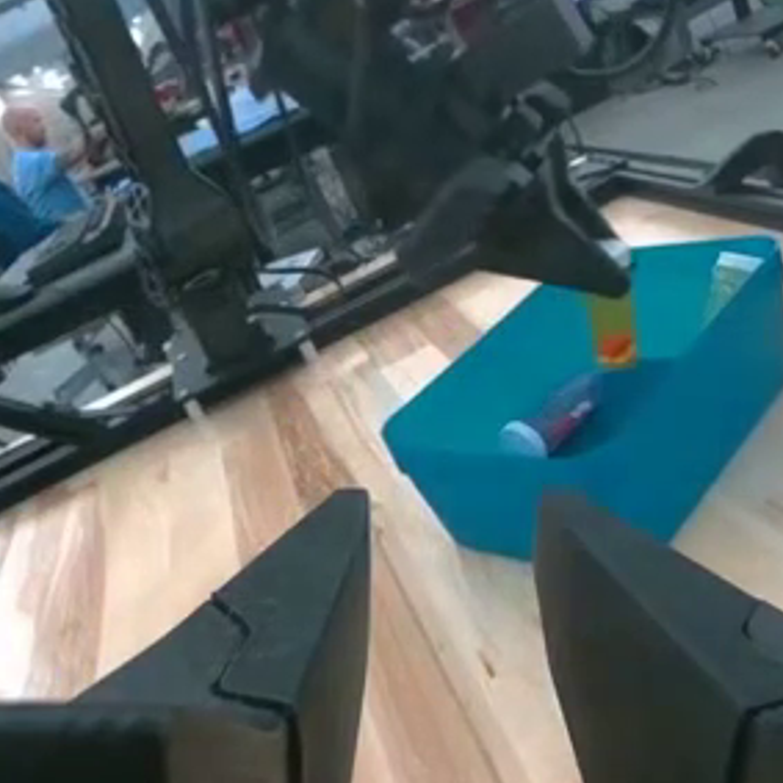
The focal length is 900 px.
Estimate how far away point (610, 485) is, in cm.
33.5
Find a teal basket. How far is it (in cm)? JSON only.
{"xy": [682, 405], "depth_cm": 36.3}
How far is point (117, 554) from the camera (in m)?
0.59
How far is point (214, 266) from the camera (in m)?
0.73
